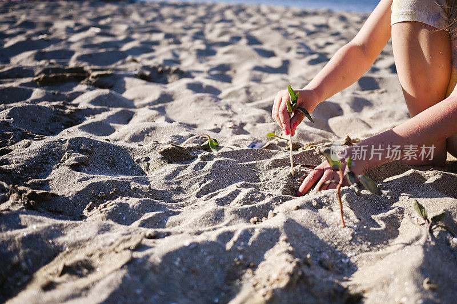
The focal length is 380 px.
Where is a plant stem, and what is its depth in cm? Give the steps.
Position in the image: (291, 150)
Edges: (289, 112), (292, 175)
Apparent span = sqrt((292 - 289)**2 + (175 - 112)**2) = 63 px
Physical span ~ 14.0 cm
Depth = focal length * physical span / apparent span = 380 * 14.0 / 63 = 84.4 cm
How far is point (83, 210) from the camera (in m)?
0.743
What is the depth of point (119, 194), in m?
0.783
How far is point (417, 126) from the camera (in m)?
0.800
